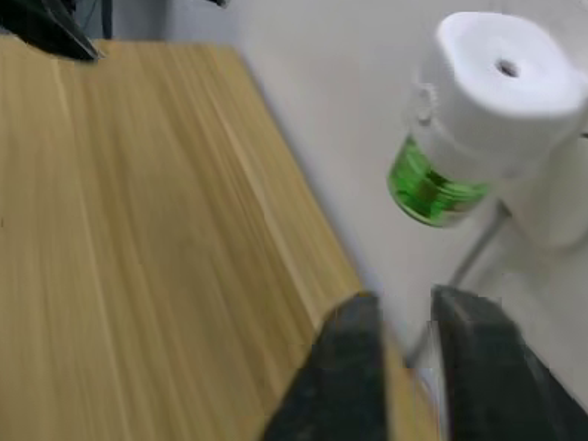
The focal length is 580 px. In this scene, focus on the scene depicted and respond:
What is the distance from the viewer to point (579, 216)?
0.232 metres

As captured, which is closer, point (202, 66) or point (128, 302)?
point (128, 302)

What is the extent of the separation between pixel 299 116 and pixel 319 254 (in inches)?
6.41

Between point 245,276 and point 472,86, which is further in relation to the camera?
point 245,276

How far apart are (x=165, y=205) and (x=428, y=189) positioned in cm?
31.3

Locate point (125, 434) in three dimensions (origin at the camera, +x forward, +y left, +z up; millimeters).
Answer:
(355, 100, -128)

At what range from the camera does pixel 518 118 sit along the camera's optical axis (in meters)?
0.191

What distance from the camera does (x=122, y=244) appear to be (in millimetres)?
460

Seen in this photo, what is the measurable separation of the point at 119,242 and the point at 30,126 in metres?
0.152

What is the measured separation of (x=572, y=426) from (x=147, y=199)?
461 millimetres

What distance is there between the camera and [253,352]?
0.410 m

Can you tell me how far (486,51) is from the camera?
0.203 metres

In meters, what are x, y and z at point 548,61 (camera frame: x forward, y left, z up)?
(0.214, -0.096, 0.060)

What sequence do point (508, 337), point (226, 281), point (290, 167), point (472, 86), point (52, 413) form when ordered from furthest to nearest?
point (290, 167) > point (226, 281) > point (52, 413) > point (472, 86) > point (508, 337)

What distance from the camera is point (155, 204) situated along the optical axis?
0.496m

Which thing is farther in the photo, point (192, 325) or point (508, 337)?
point (192, 325)

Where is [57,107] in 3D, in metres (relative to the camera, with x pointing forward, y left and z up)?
(0.555, 0.211, 0.101)

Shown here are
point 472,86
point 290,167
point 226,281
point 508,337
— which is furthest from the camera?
point 290,167

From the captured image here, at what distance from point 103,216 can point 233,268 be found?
0.363 feet

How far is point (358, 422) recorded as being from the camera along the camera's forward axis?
65 millimetres

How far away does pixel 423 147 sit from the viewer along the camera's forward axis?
21.3 cm

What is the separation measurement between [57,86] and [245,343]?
32.5cm

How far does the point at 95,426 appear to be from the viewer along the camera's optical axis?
1.167 ft
